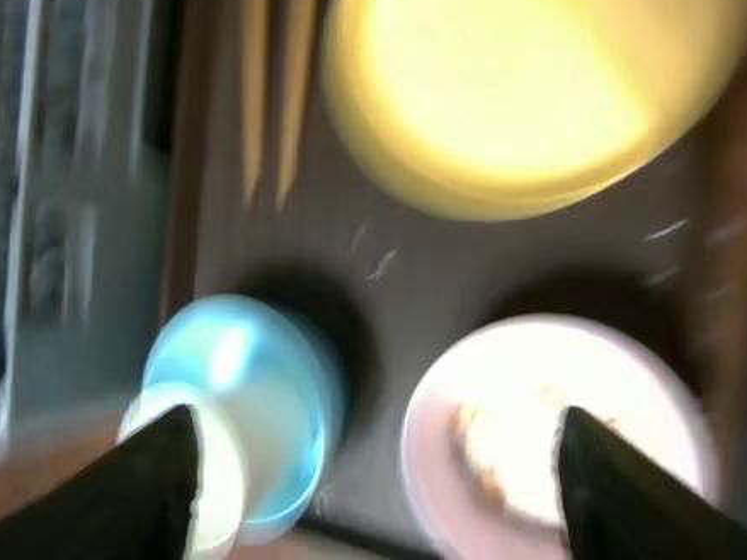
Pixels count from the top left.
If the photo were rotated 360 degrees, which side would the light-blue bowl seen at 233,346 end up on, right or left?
left

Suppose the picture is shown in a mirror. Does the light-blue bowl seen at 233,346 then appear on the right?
yes

